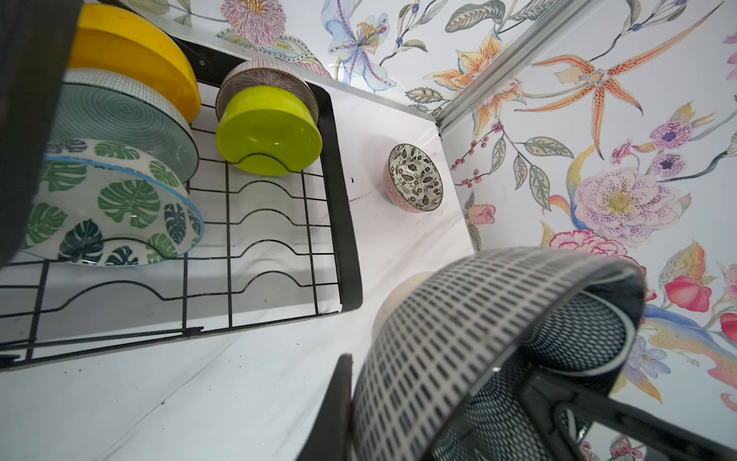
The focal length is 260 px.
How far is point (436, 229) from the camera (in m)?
0.500
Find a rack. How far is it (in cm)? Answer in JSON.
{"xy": [275, 252], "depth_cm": 30.2}
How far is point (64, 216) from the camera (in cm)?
20.7
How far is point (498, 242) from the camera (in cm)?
57.5
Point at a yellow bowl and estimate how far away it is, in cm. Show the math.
Location: (247, 131)
Endpoints: (223, 116), (321, 149)
Apparent size = sqrt((321 - 223)^2 + (149 - 116)^2) = 103 px
Actual size: about 10.6 cm
Depth = focal length * actual size / apparent size = 260 * 10.6 / 103 = 26.8 cm
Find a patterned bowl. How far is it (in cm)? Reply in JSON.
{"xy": [113, 213], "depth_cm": 23.1}
